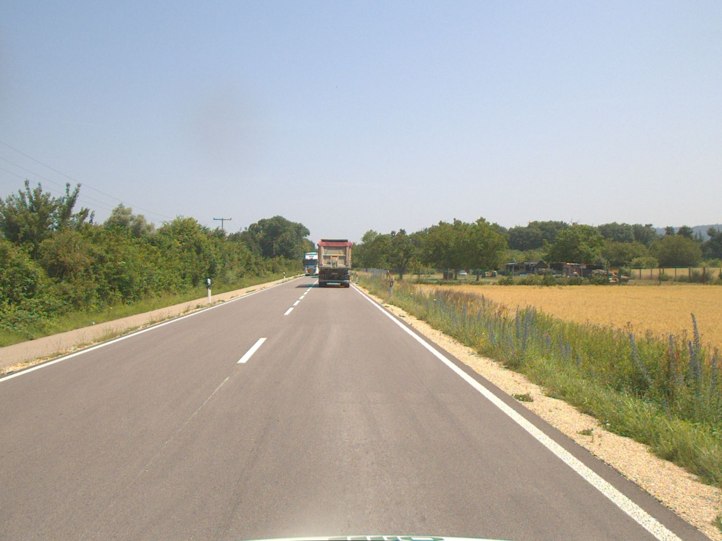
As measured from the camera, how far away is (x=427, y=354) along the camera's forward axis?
13.2 metres

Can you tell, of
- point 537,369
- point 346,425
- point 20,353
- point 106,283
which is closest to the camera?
point 346,425

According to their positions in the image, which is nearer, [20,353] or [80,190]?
[20,353]

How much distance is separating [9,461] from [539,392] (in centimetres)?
652

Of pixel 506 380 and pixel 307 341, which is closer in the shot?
pixel 506 380

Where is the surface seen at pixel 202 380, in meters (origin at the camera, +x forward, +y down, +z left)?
(10.00, 1.45, 2.19)

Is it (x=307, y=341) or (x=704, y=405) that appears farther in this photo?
(x=307, y=341)

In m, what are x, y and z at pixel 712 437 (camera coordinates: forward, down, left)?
(7.07, 1.53, -3.37)

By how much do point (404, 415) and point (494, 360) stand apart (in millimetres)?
5794

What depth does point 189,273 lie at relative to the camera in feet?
156

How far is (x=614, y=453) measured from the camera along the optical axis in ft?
21.4

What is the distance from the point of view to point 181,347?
47.7ft

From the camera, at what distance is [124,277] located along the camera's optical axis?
30.9m

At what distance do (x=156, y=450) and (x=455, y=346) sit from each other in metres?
9.85

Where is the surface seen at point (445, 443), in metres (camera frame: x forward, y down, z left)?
(6.50, 1.47, -0.75)

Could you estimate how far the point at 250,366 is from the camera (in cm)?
1140

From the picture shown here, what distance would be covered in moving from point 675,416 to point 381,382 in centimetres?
367

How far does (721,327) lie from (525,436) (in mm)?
18717

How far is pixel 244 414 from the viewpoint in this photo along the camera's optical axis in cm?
763

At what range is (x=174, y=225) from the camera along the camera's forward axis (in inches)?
2654

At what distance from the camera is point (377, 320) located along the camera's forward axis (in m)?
21.4

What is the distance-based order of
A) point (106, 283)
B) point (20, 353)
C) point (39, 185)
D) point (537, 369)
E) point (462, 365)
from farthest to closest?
point (39, 185) → point (106, 283) → point (20, 353) → point (462, 365) → point (537, 369)

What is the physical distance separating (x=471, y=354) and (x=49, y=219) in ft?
102
